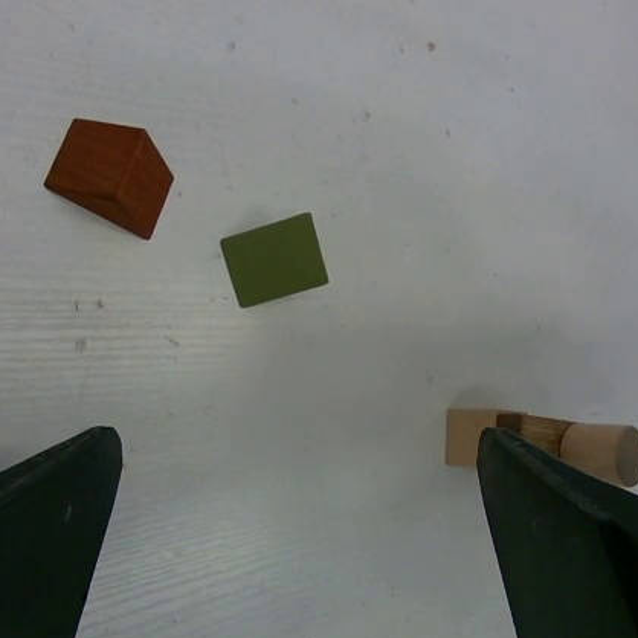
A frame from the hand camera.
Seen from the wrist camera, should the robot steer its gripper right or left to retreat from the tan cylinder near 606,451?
left
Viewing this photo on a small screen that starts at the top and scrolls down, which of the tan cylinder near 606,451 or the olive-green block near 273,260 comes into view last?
the tan cylinder
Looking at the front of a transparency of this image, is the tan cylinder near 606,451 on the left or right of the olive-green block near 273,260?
right
